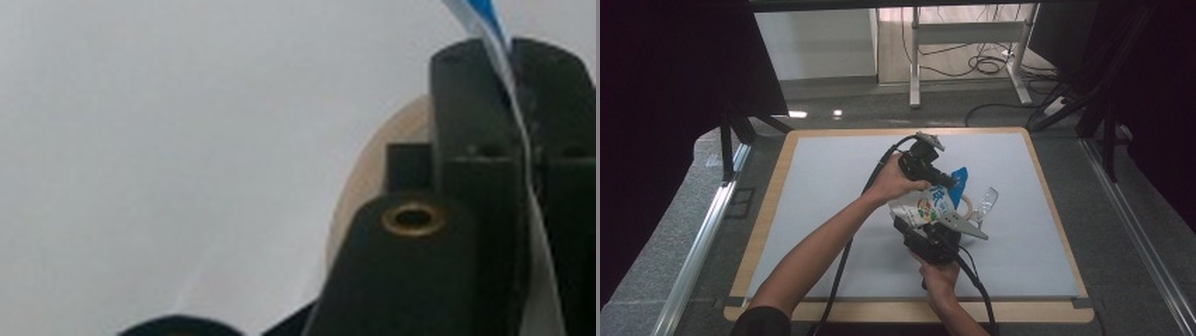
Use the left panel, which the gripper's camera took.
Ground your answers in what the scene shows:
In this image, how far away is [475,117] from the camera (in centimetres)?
9.8

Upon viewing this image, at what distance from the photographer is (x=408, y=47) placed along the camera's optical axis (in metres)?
0.278

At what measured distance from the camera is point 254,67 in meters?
0.269

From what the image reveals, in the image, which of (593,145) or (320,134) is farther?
(320,134)

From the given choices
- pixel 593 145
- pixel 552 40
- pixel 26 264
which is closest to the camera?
pixel 593 145

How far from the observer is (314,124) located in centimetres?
26.2

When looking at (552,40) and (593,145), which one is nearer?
(593,145)

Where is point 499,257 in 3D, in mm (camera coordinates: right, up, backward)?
(24, -11, -89)

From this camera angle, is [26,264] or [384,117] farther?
[384,117]

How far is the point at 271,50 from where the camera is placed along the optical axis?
0.272 m

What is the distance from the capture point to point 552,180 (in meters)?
0.087

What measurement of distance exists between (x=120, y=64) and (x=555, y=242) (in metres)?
0.204

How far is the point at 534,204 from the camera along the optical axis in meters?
0.087

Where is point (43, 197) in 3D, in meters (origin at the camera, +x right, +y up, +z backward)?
(-0.073, -0.008, -0.246)

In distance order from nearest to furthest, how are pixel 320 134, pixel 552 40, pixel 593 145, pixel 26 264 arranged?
pixel 593 145, pixel 26 264, pixel 320 134, pixel 552 40

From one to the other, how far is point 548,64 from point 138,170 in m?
0.161

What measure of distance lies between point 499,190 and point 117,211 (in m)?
0.176

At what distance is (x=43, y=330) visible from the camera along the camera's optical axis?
23.1 cm

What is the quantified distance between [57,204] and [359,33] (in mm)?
115

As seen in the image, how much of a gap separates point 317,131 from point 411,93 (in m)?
0.038

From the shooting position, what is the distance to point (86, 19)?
0.891ft

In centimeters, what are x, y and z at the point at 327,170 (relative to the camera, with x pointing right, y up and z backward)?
(1.1, 0.0, -25.6)

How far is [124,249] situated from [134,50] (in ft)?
0.228
